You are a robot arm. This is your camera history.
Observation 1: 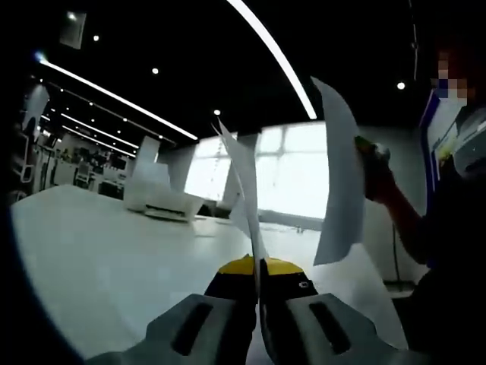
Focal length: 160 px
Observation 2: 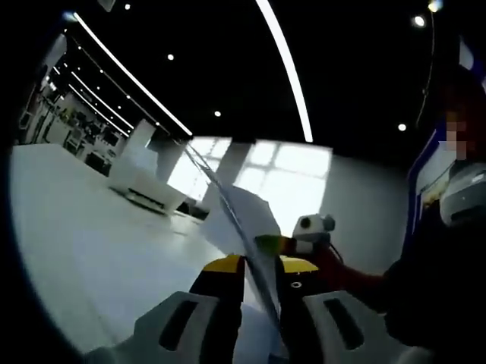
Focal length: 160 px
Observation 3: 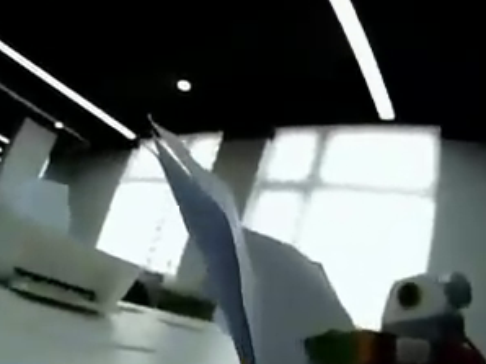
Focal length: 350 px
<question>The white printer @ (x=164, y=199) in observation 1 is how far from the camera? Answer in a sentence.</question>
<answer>That's 0.7 m.</answer>
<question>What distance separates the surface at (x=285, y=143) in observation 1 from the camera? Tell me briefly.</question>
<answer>About 3.1 m from the camera.</answer>
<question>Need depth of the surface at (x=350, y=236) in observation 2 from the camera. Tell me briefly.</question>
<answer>2.0 m, roughly.</answer>
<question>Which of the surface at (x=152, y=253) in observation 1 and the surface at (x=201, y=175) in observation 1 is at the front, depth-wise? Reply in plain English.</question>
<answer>The surface at (x=152, y=253) in observation 1, by the look of it.</answer>
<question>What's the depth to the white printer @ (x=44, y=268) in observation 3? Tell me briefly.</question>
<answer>0.7 m or so.</answer>
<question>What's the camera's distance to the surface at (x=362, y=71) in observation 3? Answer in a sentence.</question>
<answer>It's 2.2 m away.</answer>
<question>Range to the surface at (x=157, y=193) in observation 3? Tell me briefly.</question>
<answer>Somewhere near 4.2 m.</answer>
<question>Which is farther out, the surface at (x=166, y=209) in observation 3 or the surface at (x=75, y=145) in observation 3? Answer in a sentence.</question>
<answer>It's the surface at (x=75, y=145) in observation 3.</answer>
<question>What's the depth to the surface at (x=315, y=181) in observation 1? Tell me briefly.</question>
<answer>Roughly 2.5 m.</answer>
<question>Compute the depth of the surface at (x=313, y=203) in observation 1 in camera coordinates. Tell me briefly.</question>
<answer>About 2.4 m.</answer>
